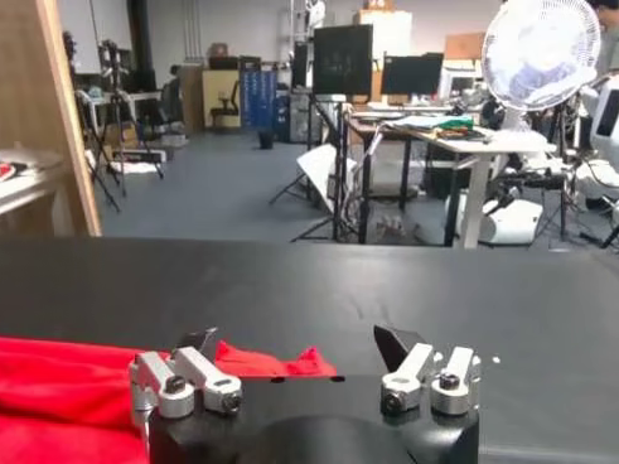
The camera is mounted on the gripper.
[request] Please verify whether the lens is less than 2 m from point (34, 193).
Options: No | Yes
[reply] Yes
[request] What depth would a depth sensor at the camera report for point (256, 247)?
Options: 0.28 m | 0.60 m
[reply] 0.60 m
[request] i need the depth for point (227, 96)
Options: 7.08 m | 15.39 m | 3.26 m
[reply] 7.08 m
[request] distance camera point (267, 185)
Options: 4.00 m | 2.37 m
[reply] 4.00 m
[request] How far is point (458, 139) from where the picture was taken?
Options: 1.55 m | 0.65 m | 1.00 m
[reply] 1.55 m
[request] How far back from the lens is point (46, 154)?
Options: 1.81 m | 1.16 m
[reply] 1.16 m
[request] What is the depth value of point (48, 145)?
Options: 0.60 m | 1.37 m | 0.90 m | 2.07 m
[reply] 1.37 m
